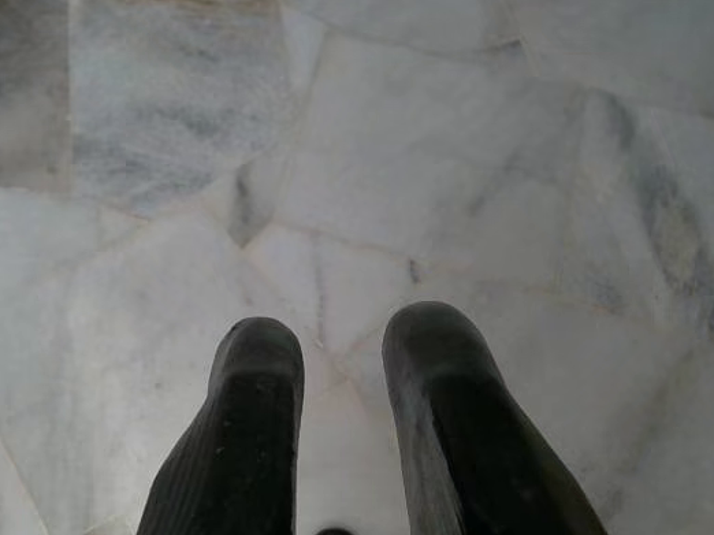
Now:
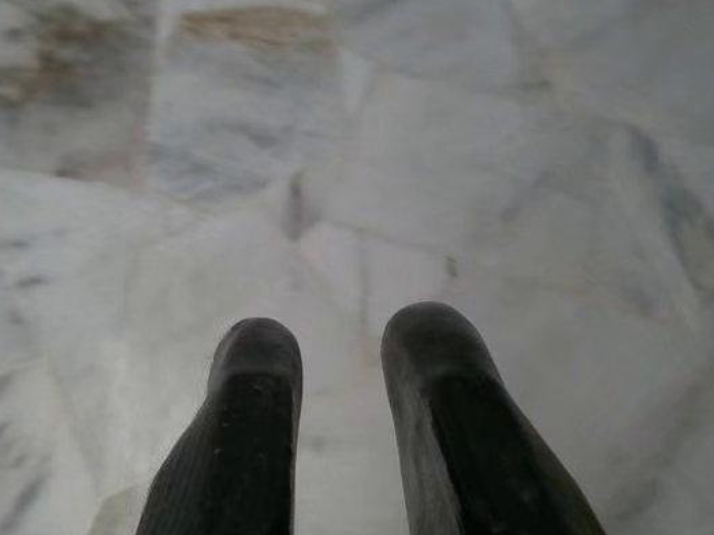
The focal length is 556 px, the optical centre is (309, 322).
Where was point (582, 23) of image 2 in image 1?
out of view
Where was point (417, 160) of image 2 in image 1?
[375, 145]
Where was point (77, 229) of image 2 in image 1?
[0, 244]
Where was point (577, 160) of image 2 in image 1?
[549, 138]
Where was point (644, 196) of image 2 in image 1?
[619, 177]
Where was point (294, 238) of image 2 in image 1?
[243, 245]
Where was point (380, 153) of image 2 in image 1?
[334, 139]
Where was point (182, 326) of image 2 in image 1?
[127, 354]
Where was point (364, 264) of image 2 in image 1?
[320, 272]
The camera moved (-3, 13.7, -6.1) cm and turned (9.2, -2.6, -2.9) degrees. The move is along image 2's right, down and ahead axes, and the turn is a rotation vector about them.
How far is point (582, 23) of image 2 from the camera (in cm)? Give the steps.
Match in image 1: out of view, so can't triangulate
Depth by eye: about 95.0 cm
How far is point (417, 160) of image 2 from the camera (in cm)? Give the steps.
Match in image 1: (375, 145)
Lens distortion: small
Corrected for the turn = (375, 145) rotated by (-9.2, 2.6, 2.9) degrees = (404, 242)
Shift in y = 242 - 160 = 82 px
Pixels from centre = 242 - 322 = -80 px
Depth = (focal length * move down - pixels from centre * move ahead) / shift = (556 * 13.7 - (-80) * (-6.1)) / 82 = (7617.2 - 488) / 82 = 7129.2 / 82 = 86.9 cm
